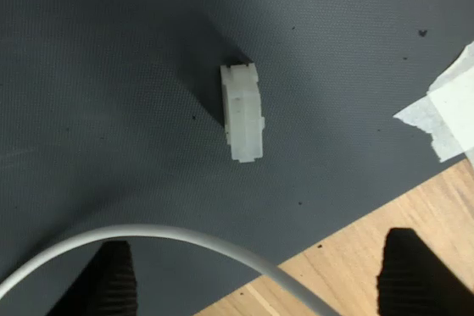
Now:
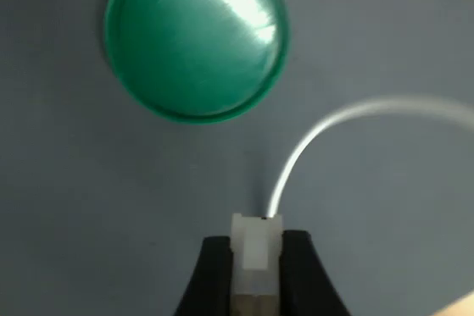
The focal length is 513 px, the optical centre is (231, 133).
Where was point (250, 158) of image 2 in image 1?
out of view
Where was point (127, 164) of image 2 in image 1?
out of view
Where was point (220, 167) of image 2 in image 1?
out of view
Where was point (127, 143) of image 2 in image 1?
out of view
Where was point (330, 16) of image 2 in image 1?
out of view
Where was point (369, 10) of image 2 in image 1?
out of view
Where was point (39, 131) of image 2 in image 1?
out of view
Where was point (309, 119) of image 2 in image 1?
out of view
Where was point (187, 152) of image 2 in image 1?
out of view
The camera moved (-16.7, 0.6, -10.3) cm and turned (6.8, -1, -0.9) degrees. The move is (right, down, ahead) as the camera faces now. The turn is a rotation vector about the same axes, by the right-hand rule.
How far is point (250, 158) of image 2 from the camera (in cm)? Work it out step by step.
Same point in image 1: out of view, so can't triangulate
Depth ≈ 26.3 cm
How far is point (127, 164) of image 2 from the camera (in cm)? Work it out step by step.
Same point in image 1: out of view, so can't triangulate
Depth ≈ 25.9 cm
